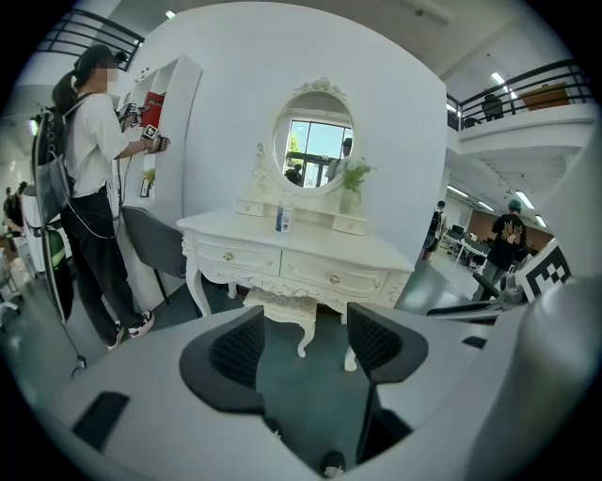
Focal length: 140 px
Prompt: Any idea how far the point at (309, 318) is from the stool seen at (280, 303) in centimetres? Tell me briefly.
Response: 15.5 cm or so.

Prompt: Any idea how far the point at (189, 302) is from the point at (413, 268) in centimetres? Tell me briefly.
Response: 145.4 cm or so.

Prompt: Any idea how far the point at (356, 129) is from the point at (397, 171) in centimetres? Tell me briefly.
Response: 34.3 cm or so.

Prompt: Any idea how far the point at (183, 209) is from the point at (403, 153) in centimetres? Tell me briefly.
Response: 162.7 cm or so.

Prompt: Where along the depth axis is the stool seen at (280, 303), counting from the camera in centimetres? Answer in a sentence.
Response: It's 63.6 cm away.

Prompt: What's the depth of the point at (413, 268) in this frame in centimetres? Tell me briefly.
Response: Roughly 43.7 cm from the viewpoint.

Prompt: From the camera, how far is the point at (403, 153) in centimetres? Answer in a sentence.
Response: Its depth is about 67.4 cm.

